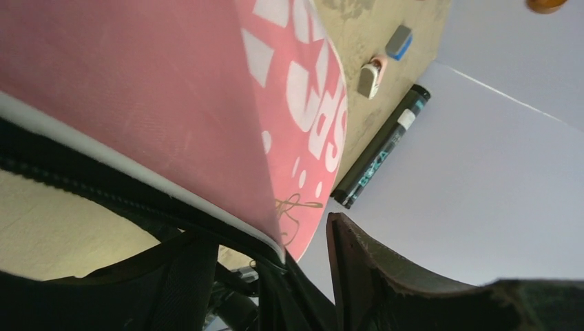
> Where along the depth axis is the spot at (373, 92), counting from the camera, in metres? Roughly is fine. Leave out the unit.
0.48
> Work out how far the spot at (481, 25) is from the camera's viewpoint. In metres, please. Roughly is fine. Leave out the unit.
0.64
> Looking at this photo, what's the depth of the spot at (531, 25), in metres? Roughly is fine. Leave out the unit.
0.57
